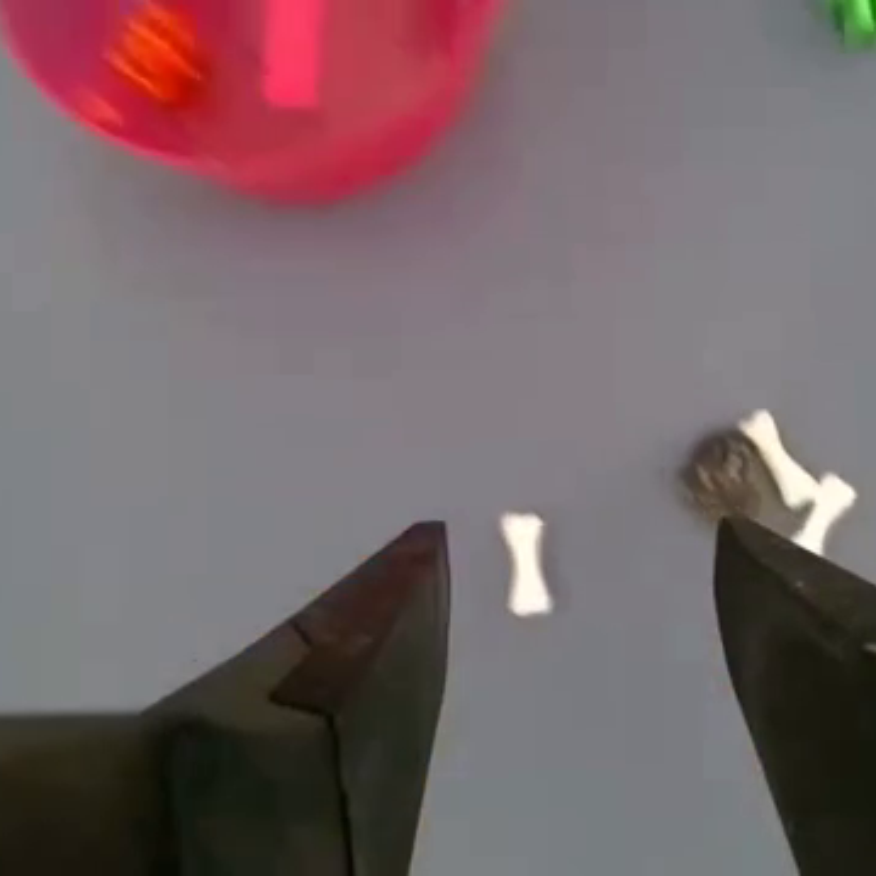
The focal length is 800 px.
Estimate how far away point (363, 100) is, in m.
0.214
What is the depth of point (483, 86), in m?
0.217
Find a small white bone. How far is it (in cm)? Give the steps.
Position in the image: (521, 524)
Endpoints: (522, 515), (531, 614)
Size in pixels = sqrt((531 - 522)^2 + (614 - 515)^2) = 99 px
Real size ≈ 2.5 cm
Distance = focal length * real size / size in pixels = 800 * 2.5 / 99 = 20.2 cm
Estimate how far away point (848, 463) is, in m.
0.205
